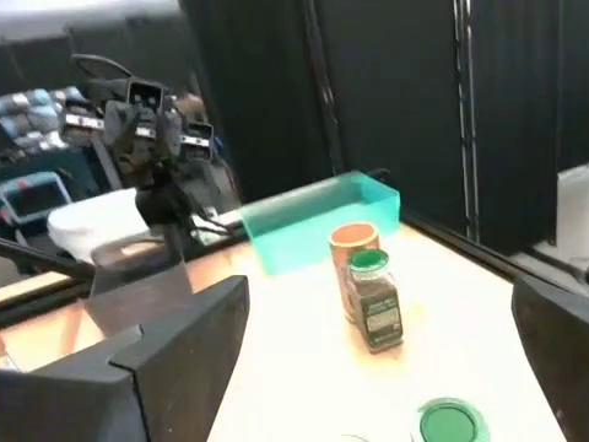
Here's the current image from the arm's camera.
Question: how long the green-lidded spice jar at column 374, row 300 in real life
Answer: Looks like 0.113 m.

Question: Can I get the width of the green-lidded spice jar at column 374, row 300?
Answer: Maybe 0.046 m.

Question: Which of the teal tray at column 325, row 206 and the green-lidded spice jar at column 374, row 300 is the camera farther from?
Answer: Looks like the teal tray.

